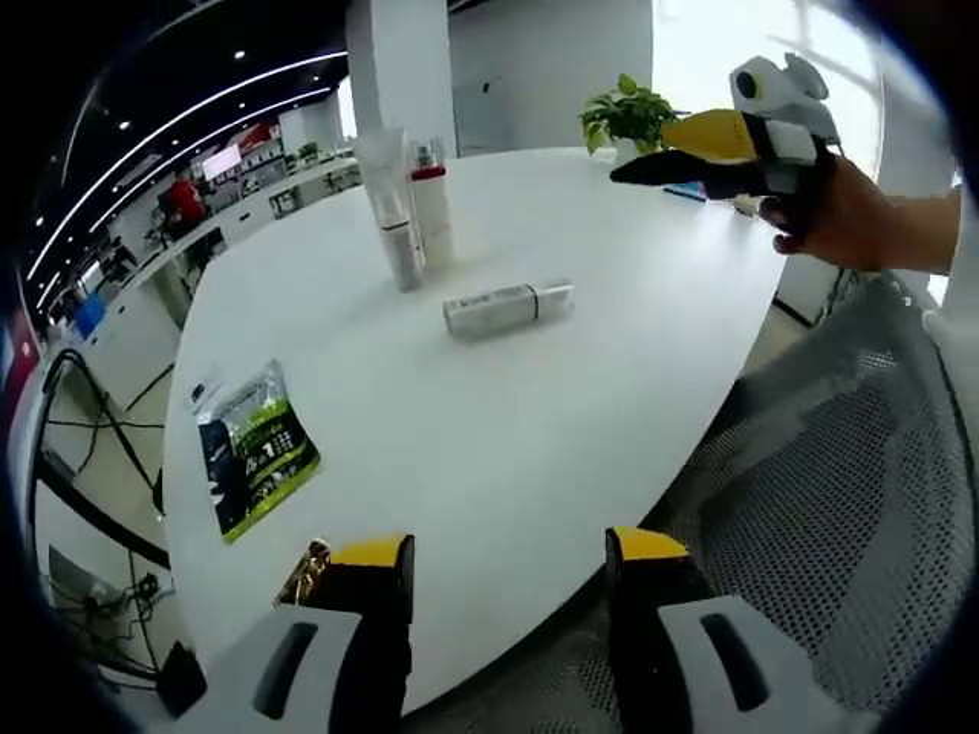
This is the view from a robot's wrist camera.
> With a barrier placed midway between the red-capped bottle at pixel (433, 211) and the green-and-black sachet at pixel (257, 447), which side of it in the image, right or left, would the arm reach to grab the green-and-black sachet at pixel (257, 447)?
left
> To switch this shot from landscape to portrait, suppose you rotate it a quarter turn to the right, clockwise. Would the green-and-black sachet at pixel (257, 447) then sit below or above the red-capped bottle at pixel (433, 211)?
above
